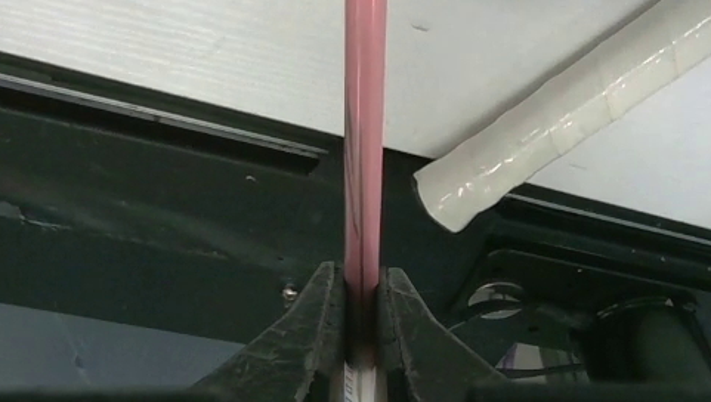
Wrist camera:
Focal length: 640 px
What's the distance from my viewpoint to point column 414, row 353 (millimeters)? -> 88 mm or so.
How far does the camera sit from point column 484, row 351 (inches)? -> Estimated at 13.8 in.
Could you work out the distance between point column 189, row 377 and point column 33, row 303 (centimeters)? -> 10.0 cm or so.
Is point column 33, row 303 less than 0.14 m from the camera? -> No
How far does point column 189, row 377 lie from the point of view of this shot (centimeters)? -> I'd say 39.1 cm.
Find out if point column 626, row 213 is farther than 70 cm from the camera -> No
